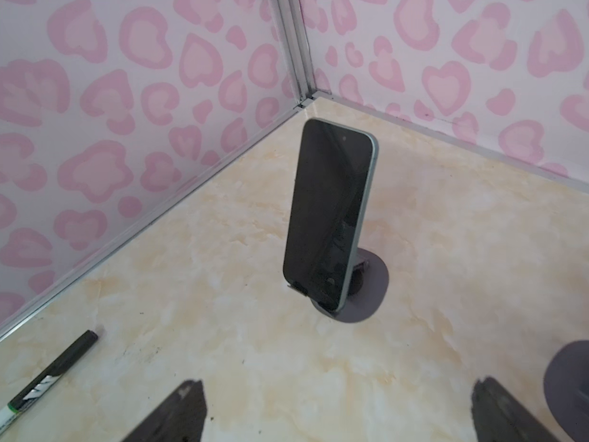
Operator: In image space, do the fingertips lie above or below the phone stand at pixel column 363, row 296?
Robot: below
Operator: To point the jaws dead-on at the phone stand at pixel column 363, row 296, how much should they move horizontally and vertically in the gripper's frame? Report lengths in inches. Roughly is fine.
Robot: 1 right, 5 down
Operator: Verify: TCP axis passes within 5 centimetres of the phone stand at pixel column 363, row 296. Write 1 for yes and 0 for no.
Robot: 0
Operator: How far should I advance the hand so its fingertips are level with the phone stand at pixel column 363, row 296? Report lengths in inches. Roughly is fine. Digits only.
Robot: 8
